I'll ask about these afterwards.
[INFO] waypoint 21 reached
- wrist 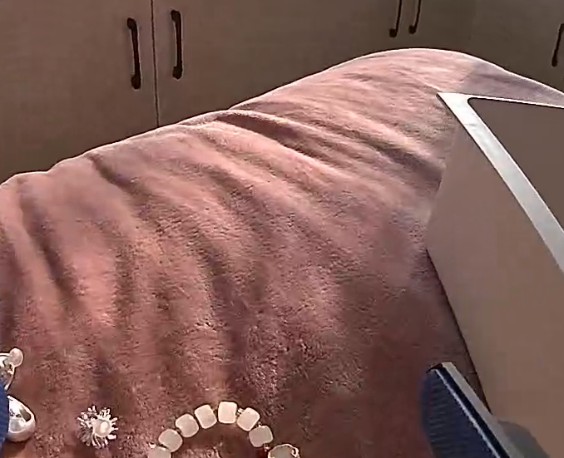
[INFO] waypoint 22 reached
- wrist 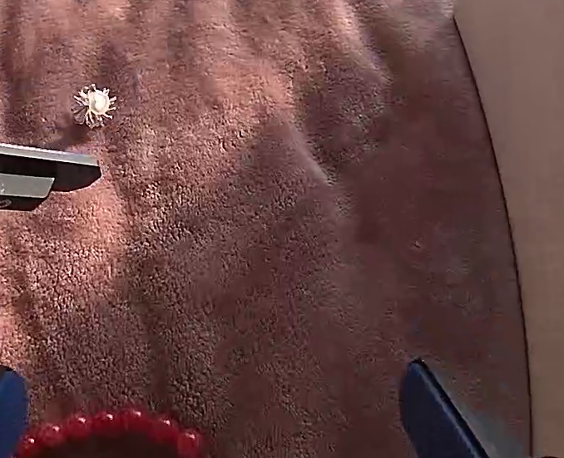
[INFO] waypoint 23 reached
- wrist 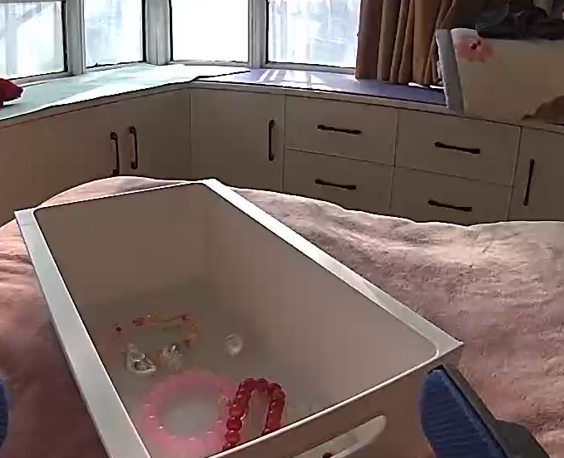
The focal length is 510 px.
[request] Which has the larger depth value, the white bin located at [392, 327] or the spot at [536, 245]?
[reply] the spot at [536, 245]
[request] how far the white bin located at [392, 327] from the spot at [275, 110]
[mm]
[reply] 1349 mm
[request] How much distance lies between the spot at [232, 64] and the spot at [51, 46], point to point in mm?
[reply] 818 mm
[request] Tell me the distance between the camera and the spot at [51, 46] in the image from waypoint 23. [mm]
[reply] 1830 mm
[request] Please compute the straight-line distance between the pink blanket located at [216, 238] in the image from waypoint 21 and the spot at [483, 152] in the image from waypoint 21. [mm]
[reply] 167 mm
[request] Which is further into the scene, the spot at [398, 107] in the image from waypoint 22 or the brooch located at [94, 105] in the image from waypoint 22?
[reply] the spot at [398, 107] in the image from waypoint 22
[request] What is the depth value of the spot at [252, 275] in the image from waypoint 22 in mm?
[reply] 188 mm
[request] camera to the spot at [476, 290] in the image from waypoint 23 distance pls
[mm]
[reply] 418 mm
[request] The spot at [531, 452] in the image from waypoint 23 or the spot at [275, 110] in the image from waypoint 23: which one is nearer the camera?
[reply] the spot at [531, 452] in the image from waypoint 23
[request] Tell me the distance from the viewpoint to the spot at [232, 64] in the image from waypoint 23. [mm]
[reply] 2244 mm
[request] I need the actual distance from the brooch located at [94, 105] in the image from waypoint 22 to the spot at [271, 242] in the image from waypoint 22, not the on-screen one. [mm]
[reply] 96 mm
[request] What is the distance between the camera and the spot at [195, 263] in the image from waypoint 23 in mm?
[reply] 481 mm
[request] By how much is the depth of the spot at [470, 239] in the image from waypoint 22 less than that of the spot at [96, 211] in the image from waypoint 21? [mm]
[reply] 117 mm
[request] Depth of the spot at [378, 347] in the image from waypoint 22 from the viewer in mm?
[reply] 182 mm
